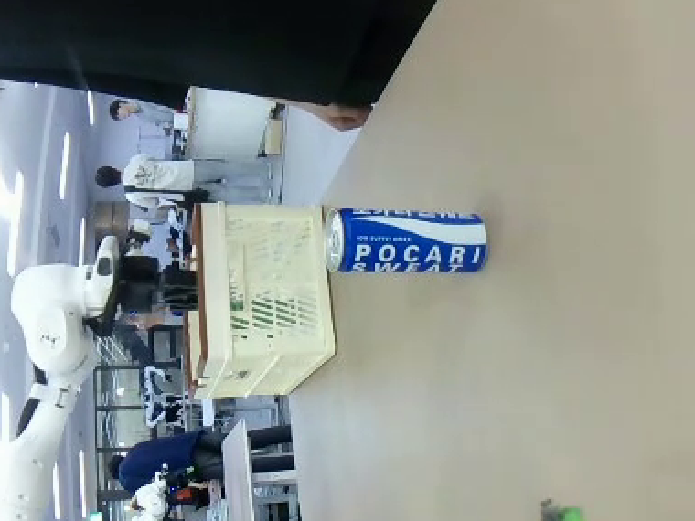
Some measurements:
| true width of the blue can seen at (408, 244) | 4.8 centimeters |
